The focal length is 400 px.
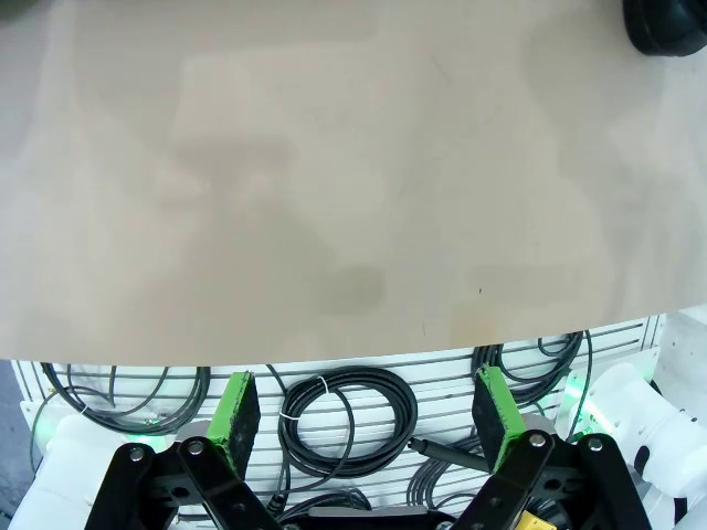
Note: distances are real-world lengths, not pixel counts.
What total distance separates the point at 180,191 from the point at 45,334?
0.182m

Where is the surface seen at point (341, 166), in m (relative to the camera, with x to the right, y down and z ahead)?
(-0.008, -0.073, 0.275)

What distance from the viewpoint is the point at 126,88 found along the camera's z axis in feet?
0.769

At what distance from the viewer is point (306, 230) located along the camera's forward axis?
28.3 cm

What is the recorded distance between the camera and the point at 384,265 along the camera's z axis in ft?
0.984

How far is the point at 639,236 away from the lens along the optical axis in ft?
1.096

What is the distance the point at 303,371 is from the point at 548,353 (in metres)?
0.347

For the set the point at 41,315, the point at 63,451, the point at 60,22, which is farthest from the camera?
the point at 63,451

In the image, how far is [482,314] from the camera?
0.325 meters

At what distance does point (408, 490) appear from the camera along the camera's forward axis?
1.828 feet

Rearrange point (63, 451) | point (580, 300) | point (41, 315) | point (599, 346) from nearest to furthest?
1. point (41, 315)
2. point (580, 300)
3. point (63, 451)
4. point (599, 346)

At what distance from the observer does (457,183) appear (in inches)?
11.47

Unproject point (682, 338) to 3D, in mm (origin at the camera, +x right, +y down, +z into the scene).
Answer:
(1462, 307, 1317)

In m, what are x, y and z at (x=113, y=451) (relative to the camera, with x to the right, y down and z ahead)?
(-0.317, 0.241, 0.423)

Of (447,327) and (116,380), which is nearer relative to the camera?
(447,327)

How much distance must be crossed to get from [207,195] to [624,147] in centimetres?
37.0

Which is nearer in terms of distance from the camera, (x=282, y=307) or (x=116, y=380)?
(x=282, y=307)

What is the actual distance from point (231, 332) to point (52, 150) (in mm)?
205

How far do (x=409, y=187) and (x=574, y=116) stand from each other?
167mm

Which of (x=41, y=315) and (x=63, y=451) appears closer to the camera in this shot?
(x=41, y=315)

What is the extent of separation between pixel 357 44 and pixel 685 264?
437 millimetres

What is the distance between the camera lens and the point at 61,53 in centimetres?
21.4

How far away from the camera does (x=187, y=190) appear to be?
10.34 inches
